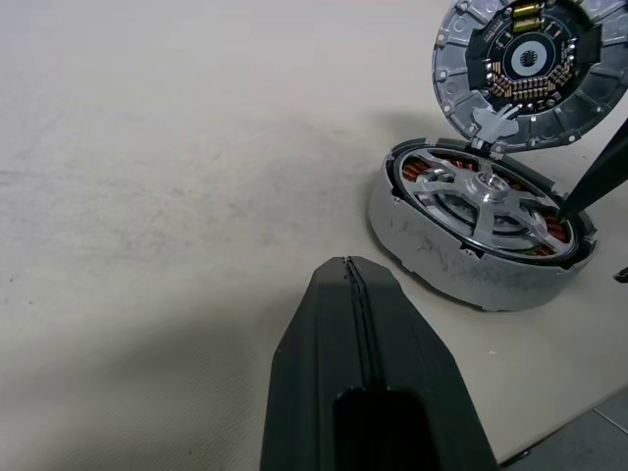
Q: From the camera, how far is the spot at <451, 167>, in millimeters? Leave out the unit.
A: 180
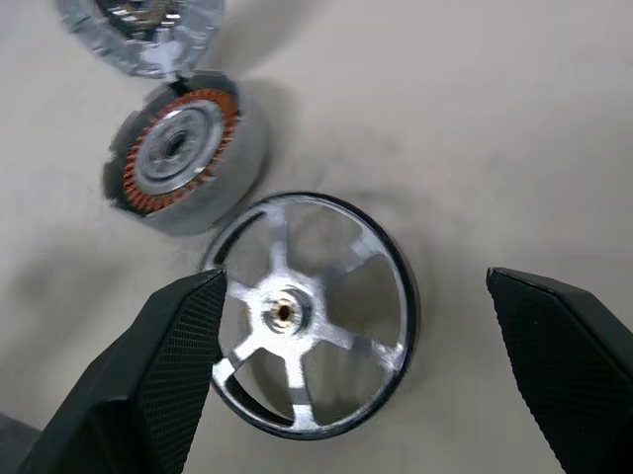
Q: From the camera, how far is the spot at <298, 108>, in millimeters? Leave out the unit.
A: 203
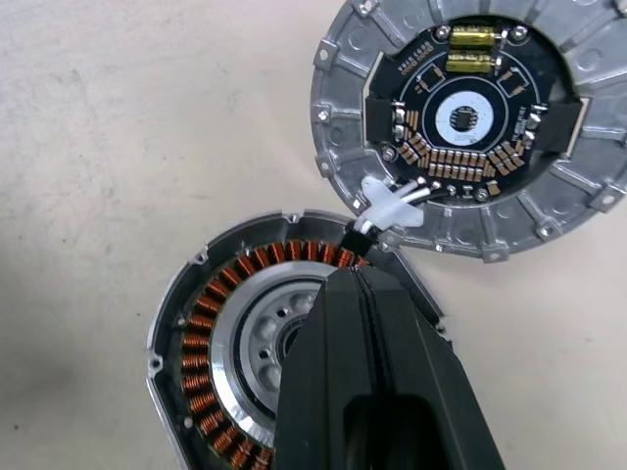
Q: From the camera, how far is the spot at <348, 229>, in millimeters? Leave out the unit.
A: 140
